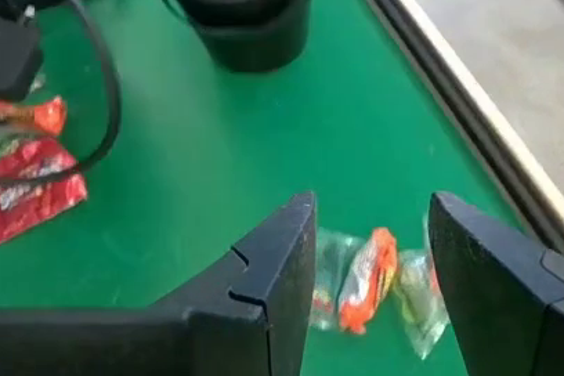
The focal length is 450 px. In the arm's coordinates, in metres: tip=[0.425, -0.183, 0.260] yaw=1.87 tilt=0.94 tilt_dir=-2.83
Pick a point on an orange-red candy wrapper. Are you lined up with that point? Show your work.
Orange-red candy wrapper: pixel (42, 118)
Spot straight below the gripper: (365, 363)
Error right in the picture ≈ -0.291 m
Error up in the picture ≈ 0.200 m
Picture right, in the arm's axes = (cos(yaw), sin(yaw)) = (cos(1.87), sin(1.87)) = (-0.295, 0.956)
Picture up, in the arm's axes = (-sin(yaw), cos(yaw)) = (-0.956, -0.295)
Move = error right × picture right + error up × picture up = -0.291 × (-0.295, 0.956) + 0.200 × (-0.956, -0.295) = (-0.105, -0.337) m
New position = tip + move = (0.425, -0.183) + (-0.105, -0.337) = (0.320, -0.520) m
Length of the move = √((-0.105)² + (-0.337)²) = 0.353 m
Lined up (within 0.02 m)? 0.353 ≥ 0.02, so no
